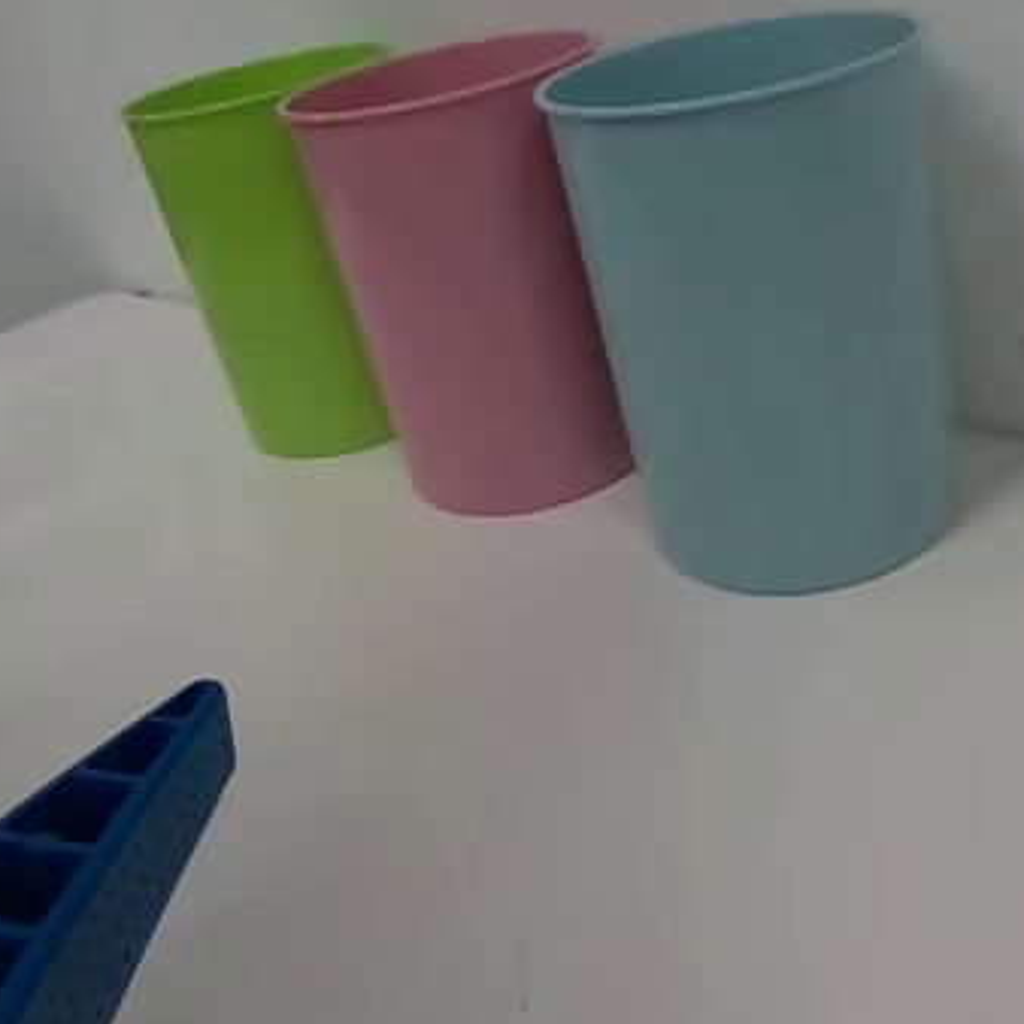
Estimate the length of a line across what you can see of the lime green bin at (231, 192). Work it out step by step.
Physical size ≈ 26.5 cm
Edges: (251, 65), (332, 453)
Size in pixels = √((332 - 251)² + (453 - 65)²) = 396 px
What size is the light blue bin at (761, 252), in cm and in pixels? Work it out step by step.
Physical size ≈ 26.5 cm
Edges: (718, 28), (856, 580)
Size in pixels = √((856 - 718)² + (580 - 28)²) = 569 px
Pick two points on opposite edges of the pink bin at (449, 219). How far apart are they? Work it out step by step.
Physical size ≈ 26.7 cm
Edges: (433, 49), (525, 510)
Size in pixels = √((525 - 433)² + (510 - 49)²) = 470 px
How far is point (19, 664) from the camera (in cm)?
58.3
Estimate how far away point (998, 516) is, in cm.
54.7
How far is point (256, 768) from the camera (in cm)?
48.1
